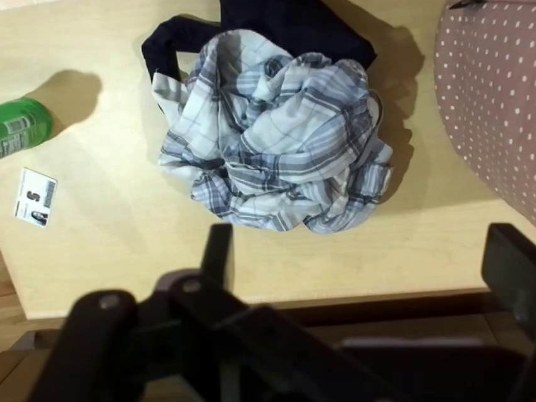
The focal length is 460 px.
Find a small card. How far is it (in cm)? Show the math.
Pixel: (36, 197)
Opposite edges: (16, 194), (51, 201)
Apparent span = sqrt((51 - 16)**2 + (201 - 194)**2) = 36 px
Physical span ~ 5.5 cm
Distance from the camera = focal length * physical span / apparent span = 460 * 5.5 / 36 = 70.3 cm
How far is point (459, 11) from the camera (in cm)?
48.5
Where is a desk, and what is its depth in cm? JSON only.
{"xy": [120, 270], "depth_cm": 72.6}
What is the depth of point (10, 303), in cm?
133.0
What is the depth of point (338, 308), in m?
1.205
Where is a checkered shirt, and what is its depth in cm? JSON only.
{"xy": [278, 138], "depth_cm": 49.8}
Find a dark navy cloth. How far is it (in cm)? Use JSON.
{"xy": [284, 18], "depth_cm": 50.9}
